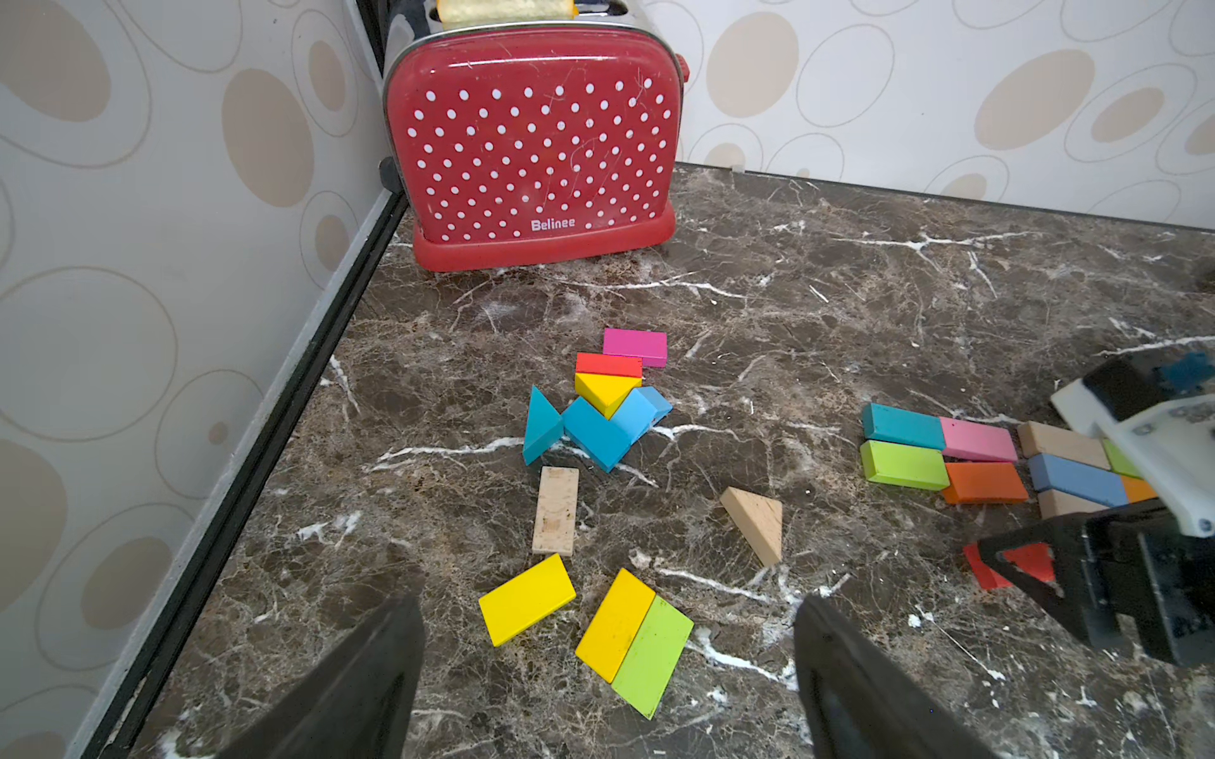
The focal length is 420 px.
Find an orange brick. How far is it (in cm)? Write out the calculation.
Pixel: (989, 481)
Endpoints: (950, 483), (1022, 483)
Span in the image = 1022 - 950 = 72 px
True span ≈ 6.1 cm
Depth = focal length · true span / span in the image = 420 · 6.1 / 72 = 35.6 cm
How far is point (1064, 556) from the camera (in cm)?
24.6
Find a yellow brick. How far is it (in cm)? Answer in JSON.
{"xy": [614, 628], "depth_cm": 28.6}
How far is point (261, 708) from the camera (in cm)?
26.4
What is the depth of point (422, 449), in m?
0.35
